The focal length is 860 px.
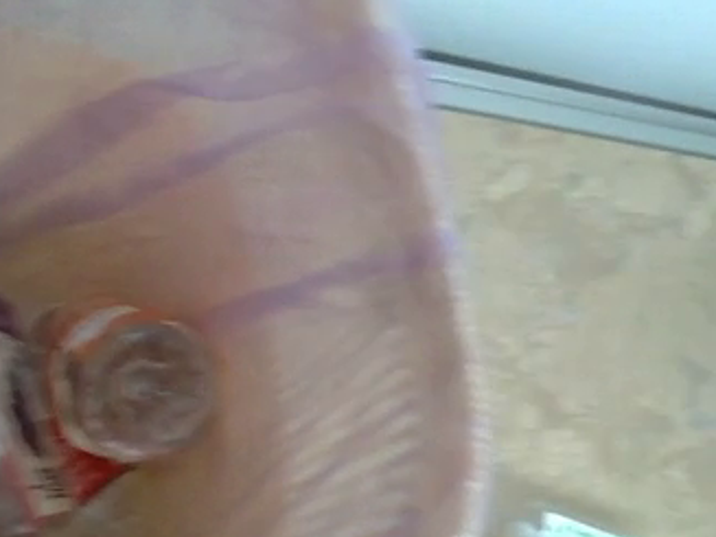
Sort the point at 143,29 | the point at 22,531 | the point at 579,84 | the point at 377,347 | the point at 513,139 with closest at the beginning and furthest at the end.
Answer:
the point at 377,347 → the point at 143,29 → the point at 22,531 → the point at 513,139 → the point at 579,84

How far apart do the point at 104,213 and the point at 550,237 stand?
364 mm

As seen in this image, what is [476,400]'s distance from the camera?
18.8 centimetres

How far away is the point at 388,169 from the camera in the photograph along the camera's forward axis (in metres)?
0.22

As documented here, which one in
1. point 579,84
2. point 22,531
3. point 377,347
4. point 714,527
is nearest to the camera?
point 377,347

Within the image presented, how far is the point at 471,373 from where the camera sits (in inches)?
7.55

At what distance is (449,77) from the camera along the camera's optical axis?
2.178ft

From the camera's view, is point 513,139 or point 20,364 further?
point 513,139

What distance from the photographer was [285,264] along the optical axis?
277 millimetres

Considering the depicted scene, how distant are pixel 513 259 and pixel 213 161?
1.149 ft

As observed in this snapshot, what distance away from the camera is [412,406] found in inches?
8.12

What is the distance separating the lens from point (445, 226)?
0.21m

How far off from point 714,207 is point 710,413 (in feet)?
0.61

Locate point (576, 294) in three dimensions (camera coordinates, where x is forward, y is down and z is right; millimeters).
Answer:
(620, 20, 157)

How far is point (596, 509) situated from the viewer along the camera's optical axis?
550 mm

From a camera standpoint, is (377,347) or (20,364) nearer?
(377,347)

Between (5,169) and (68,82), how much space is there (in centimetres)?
6.4

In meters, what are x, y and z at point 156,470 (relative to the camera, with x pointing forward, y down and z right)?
(0.374, 0.090, -0.090)

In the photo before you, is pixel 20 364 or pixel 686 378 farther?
pixel 686 378

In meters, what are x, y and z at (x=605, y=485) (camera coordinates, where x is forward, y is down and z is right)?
(0.561, 0.144, 0.164)

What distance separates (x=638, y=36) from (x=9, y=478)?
62.2 centimetres

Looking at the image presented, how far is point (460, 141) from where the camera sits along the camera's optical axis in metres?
0.64

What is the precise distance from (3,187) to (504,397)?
33.8 centimetres
